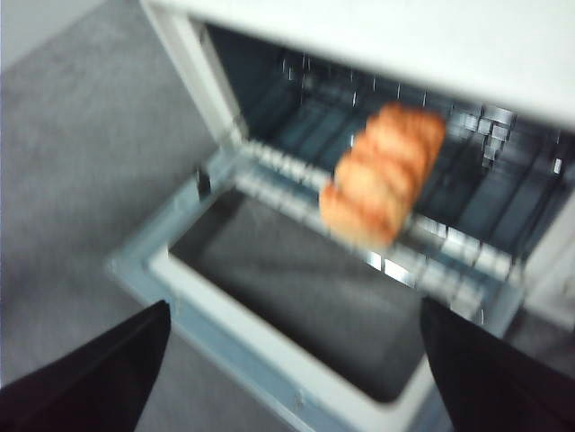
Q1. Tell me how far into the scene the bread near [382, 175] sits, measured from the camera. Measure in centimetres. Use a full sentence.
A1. The distance between the lens and the bread near [382, 175] is 26.3 centimetres.

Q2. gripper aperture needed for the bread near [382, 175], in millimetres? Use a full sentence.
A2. The estimated width of the bread near [382, 175] is 58 millimetres.

